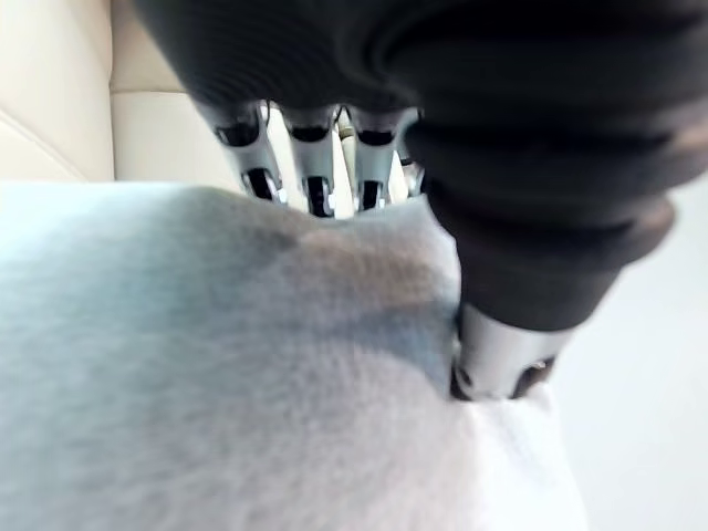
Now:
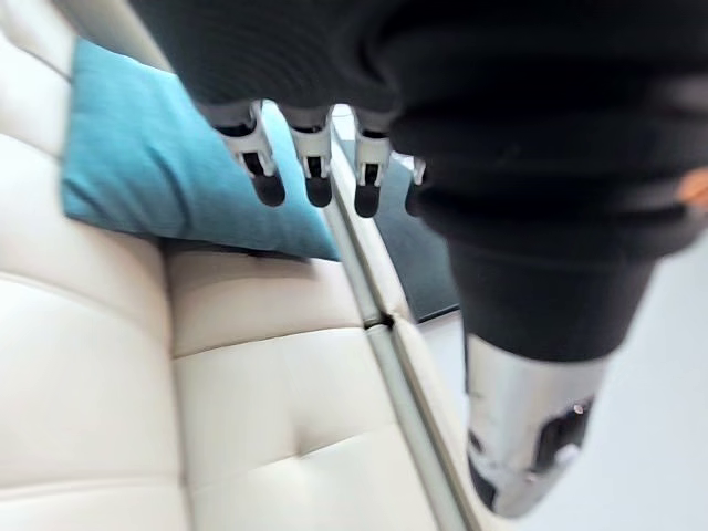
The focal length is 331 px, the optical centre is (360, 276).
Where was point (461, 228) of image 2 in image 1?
on the gripper
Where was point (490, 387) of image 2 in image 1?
on the gripper
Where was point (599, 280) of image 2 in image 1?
on the gripper
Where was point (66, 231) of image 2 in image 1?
out of view
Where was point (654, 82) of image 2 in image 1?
on the gripper
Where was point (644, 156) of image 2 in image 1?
on the gripper
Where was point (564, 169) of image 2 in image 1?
on the gripper
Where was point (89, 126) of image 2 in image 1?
out of view
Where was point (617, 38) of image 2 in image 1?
on the gripper
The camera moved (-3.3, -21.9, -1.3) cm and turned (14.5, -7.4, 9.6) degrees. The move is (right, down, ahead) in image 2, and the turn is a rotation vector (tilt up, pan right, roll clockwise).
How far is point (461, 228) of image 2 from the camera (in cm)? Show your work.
Match in image 1: it moves with the camera, so can't triangulate
Depth ≈ 5.9 cm
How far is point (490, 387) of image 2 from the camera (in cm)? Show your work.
Match in image 1: it moves with the camera, so can't triangulate
Depth ≈ 6.8 cm
